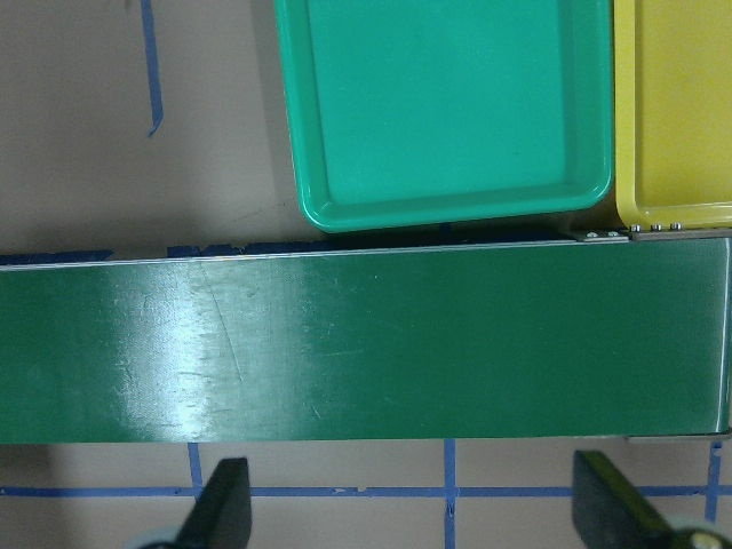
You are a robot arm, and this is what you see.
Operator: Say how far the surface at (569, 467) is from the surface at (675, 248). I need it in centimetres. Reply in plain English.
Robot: I get 22.8 cm.
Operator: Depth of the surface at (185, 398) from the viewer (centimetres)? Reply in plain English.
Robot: Roughly 42.7 cm.
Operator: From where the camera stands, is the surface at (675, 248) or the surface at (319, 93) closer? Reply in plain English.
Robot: That's the surface at (675, 248).
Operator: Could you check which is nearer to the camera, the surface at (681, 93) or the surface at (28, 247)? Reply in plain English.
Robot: The surface at (681, 93) is closer.
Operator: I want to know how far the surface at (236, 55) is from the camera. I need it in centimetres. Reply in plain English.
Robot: 44.6 cm from the camera.
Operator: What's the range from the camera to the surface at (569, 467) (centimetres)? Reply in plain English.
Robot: The surface at (569, 467) sits about 48.8 cm away.
